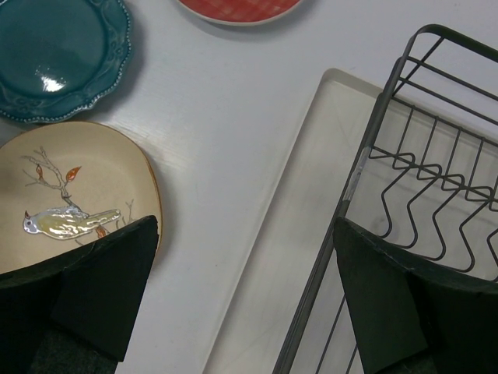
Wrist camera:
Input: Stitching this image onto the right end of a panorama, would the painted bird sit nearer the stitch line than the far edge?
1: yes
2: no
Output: 1
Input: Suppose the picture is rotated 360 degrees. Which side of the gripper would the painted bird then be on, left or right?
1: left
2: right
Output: 1
